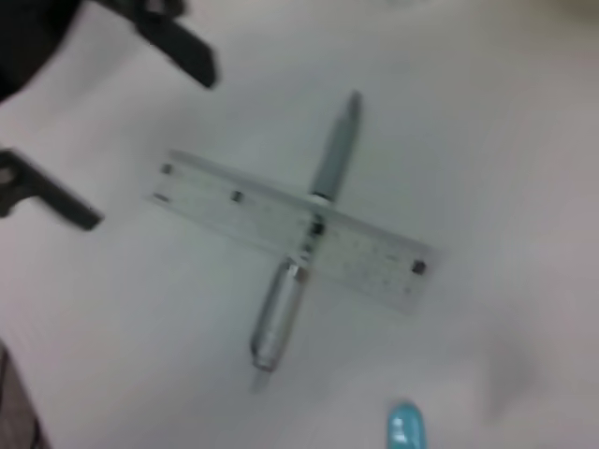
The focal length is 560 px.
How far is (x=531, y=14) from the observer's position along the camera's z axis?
0.265 meters

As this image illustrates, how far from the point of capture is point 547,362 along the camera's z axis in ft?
0.748

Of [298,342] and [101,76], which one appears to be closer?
[298,342]

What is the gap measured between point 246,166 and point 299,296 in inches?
2.93

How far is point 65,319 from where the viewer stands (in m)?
0.304

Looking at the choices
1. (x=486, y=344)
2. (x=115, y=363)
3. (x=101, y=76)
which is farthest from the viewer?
(x=101, y=76)

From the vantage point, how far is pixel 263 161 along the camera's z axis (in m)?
0.290

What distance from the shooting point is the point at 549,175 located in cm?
24.5

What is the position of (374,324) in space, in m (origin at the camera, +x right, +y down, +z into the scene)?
(0.031, 0.044, 0.252)

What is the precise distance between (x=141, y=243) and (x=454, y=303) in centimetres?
16.2

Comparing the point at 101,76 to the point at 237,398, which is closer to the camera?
the point at 237,398

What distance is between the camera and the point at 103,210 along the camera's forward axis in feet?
1.028

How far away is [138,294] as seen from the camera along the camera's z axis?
0.294m

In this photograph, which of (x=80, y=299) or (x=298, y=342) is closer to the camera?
(x=298, y=342)

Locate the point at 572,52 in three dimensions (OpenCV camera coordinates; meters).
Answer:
(0.119, -0.077, 0.255)

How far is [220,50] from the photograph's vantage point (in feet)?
1.037

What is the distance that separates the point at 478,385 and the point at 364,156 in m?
0.115

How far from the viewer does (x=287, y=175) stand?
28.3 centimetres

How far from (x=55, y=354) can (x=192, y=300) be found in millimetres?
82

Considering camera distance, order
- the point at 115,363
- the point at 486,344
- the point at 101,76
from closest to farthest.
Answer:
the point at 486,344 < the point at 115,363 < the point at 101,76

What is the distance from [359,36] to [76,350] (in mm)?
218

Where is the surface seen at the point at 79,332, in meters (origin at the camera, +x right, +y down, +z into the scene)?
(-0.119, 0.056, 0.299)

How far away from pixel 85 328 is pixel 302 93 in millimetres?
167
